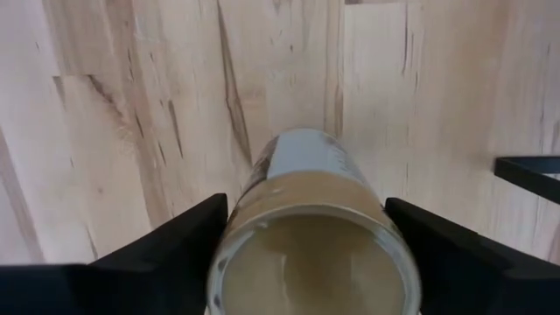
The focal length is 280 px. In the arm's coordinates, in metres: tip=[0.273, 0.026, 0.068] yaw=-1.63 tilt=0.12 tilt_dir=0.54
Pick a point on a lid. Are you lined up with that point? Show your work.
Lid: pixel (311, 262)
Where the gripper would land: (309, 208)
Error right in the picture ≈ 0.000 m
Error up in the picture ≈ 0.000 m
Picture right, in the arm's axes = (cos(yaw), sin(yaw)) = (cos(-1.63), sin(-1.63)) = (-0.059, -0.998)
Picture up, in the arm's axes = (-sin(yaw), cos(yaw)) = (0.998, -0.059)
Move = error right × picture right + error up × picture up = 0.000 × (-0.059, -0.998) + 0.000 × (0.998, -0.059) = (0.000, 0.000) m
Target = tip + move = (0.273, 0.026) + (0.000, 0.000) = (0.273, 0.026) m
Distance to move = √(0.000² + 0.000²) = 0.000 m
Lined up (within 0.02 m)? 0.000 < 0.02, so yes
